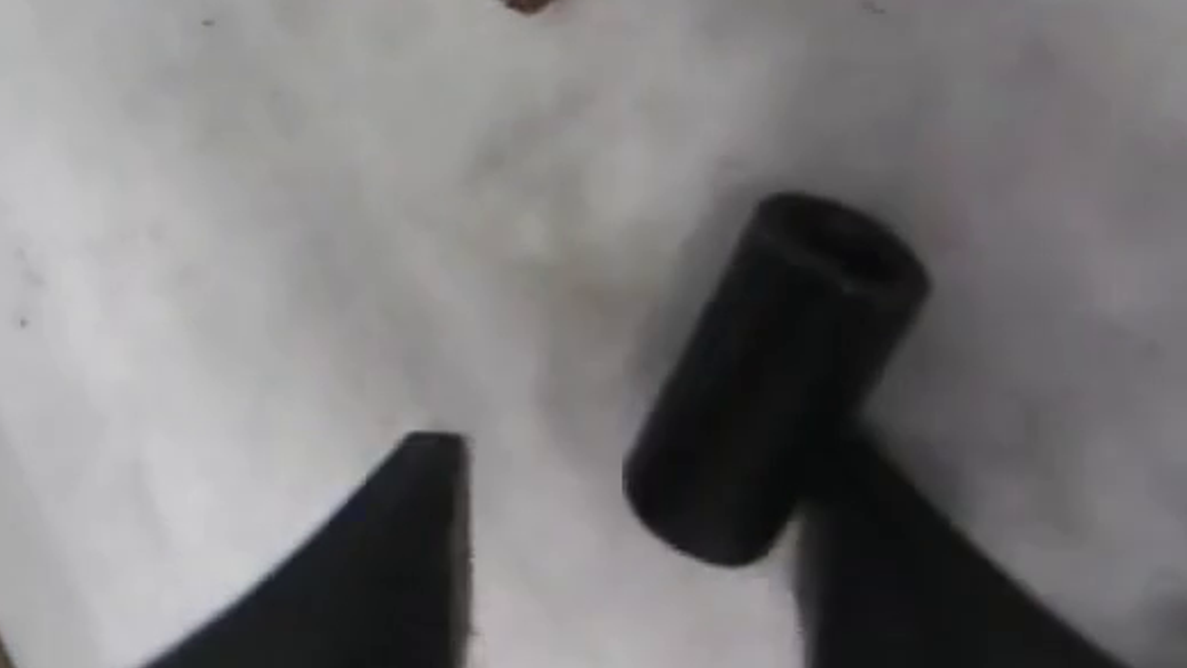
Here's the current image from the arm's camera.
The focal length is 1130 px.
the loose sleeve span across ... 1.6 centimeters
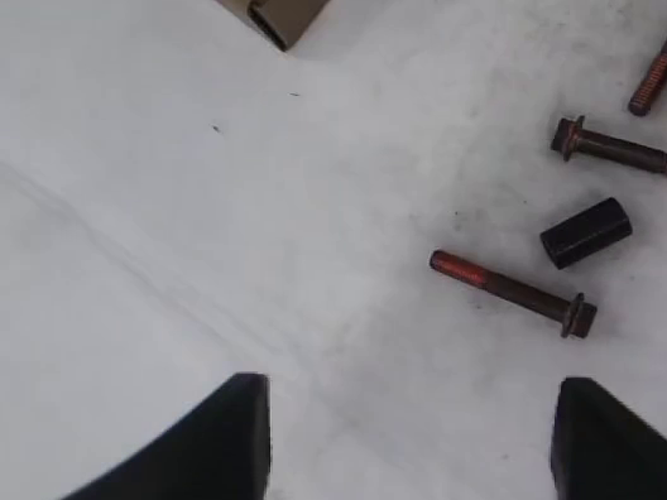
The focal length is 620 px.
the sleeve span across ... 1.7 centimeters
